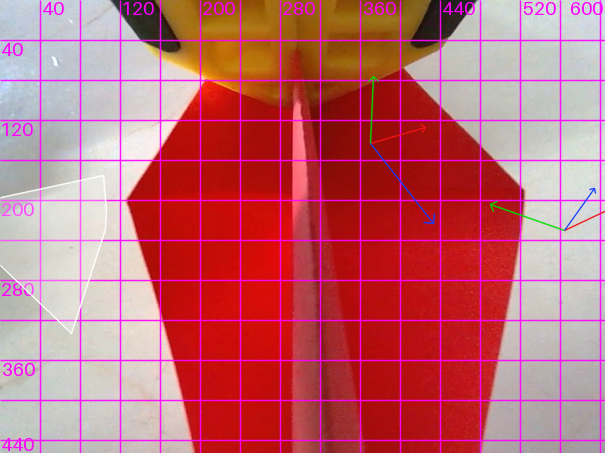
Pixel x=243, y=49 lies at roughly 7.2 cm from the camera.
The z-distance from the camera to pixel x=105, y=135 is 13.3 cm.
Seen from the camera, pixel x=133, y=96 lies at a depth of 13.6 cm.
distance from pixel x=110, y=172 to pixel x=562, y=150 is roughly 14.1 cm
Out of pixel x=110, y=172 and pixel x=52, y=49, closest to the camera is pixel x=110, y=172.
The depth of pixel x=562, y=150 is 10.3 cm.
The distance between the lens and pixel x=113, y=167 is 12.8 cm.
